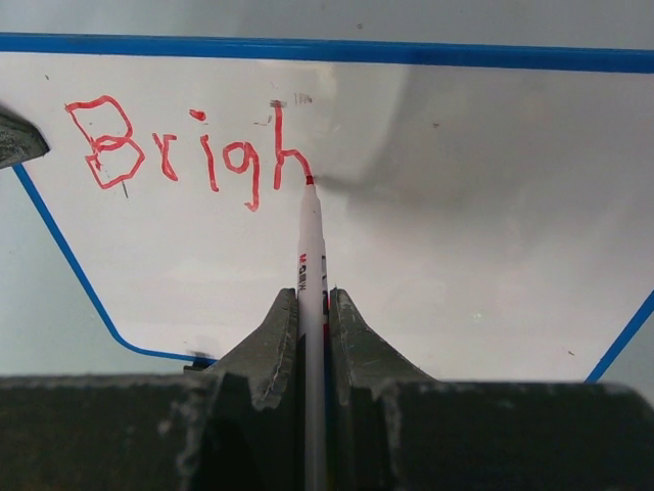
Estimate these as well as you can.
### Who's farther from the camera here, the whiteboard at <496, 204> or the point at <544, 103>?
the whiteboard at <496, 204>

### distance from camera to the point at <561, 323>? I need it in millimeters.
~213 millimeters

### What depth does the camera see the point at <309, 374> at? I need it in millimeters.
~83 millimeters

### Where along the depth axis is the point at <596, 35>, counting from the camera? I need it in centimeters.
~30.5 centimeters

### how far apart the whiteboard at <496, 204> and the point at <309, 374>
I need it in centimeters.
~11.9 centimeters

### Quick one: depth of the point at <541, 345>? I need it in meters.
~0.227 meters

